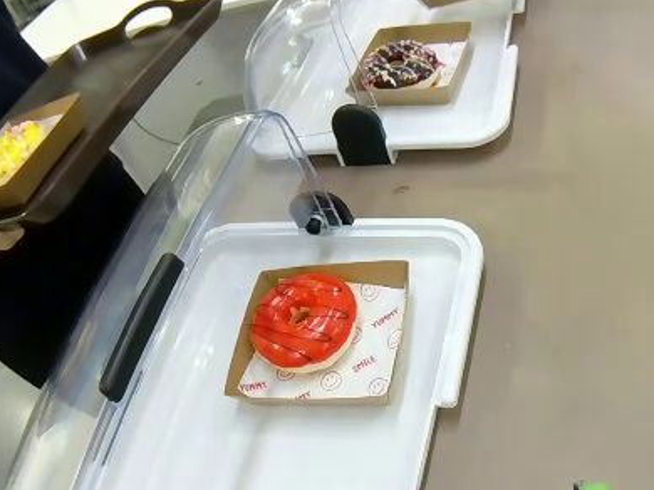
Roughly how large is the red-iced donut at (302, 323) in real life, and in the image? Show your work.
Actual size ≈ 8.4 cm
Edge pixels: (257, 310), (352, 333)
Size in pixels = √((352 - 257)² + (333 - 310)²) = 98 px
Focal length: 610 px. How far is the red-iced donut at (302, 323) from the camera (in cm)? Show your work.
Depth = focal length · actual size / size in pixels = 610 · 8.4 / 98 = 52.3 cm
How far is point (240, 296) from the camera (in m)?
0.568
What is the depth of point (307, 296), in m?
0.510
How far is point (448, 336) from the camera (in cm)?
46.9
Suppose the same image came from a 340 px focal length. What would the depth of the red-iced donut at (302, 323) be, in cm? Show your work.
Depth = focal length · actual size / size in pixels = 340 · 8.4 / 98 = 29.1 cm
